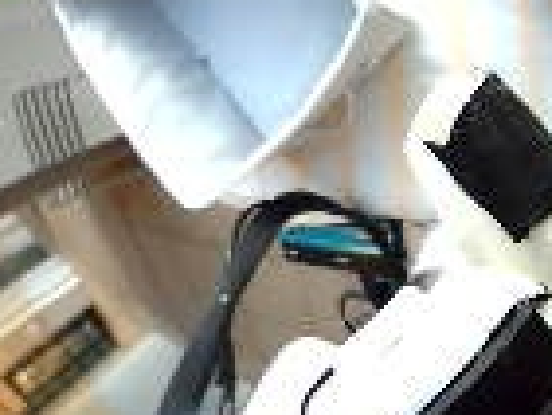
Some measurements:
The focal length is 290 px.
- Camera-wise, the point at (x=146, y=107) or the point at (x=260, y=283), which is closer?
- That's the point at (x=146, y=107).
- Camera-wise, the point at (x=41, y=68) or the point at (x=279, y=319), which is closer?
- That's the point at (x=41, y=68).
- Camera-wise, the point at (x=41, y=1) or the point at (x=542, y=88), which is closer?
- That's the point at (x=542, y=88).
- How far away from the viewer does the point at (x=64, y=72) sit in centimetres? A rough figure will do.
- 110 cm.
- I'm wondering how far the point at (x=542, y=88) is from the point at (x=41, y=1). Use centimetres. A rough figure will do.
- ~174 cm
